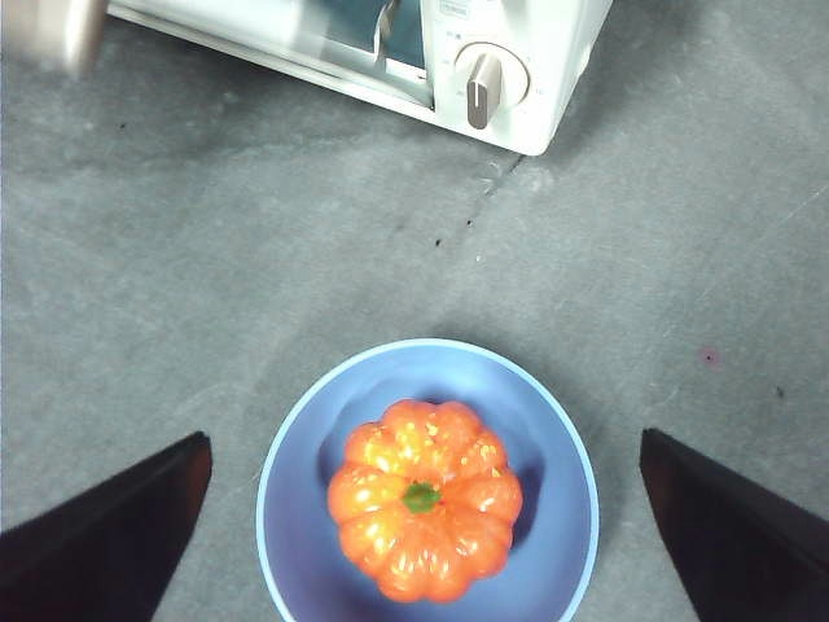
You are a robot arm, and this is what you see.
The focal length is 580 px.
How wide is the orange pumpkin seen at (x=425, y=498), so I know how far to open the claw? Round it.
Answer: around 8 centimetres
